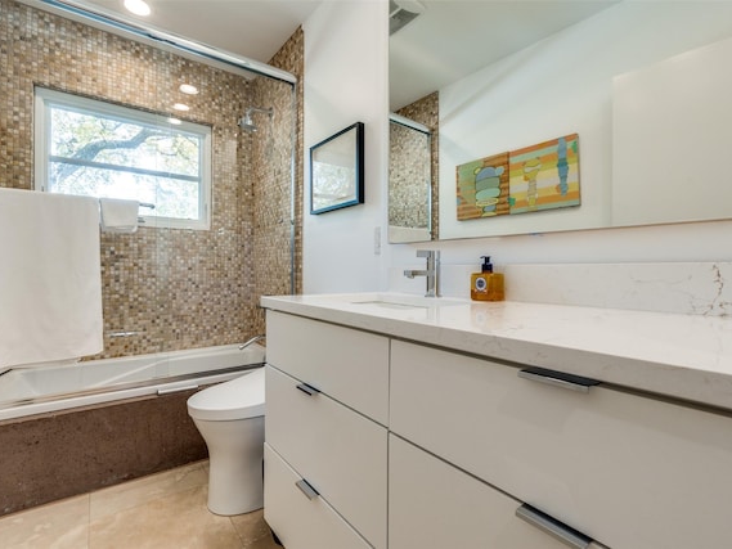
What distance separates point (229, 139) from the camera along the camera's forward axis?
253 centimetres

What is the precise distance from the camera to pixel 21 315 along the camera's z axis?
5.11ft

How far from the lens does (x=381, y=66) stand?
60.2 inches

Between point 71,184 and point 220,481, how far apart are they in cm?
183

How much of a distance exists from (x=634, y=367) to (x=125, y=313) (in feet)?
8.25

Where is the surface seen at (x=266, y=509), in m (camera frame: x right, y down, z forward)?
(-0.34, 0.80, 1.19)

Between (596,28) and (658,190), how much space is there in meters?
0.47

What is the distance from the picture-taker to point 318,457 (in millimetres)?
917

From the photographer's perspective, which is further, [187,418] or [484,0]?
[187,418]

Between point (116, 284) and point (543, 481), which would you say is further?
point (116, 284)

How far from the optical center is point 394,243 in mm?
1497

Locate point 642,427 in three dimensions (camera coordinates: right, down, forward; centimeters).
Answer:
(30, 17, 40)

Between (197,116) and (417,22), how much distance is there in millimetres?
1689

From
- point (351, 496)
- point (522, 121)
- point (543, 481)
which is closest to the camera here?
point (543, 481)

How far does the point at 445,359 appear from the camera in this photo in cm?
61

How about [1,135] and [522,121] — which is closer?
[522,121]

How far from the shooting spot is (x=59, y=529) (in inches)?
50.9

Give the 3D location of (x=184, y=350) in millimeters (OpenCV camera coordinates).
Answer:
(-1196, 499, 2292)

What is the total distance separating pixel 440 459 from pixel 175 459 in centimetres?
162

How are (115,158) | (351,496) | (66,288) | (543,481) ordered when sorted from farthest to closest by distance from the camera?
(115,158), (66,288), (351,496), (543,481)

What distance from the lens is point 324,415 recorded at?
2.93 feet

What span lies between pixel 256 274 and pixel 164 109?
4.08 ft

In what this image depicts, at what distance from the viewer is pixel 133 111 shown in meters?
2.23
